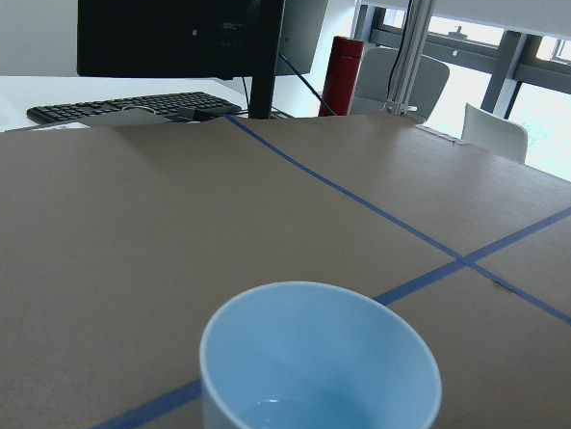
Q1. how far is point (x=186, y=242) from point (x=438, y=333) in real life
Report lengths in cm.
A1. 19.5 centimetres.

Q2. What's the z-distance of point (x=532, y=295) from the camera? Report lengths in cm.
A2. 36.0 centimetres.

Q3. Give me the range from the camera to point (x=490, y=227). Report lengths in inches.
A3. 18.5 inches.

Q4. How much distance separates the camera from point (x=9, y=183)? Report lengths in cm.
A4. 38.3 centimetres.

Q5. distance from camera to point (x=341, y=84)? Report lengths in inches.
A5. 34.7 inches.

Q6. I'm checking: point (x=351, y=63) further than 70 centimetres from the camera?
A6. Yes.

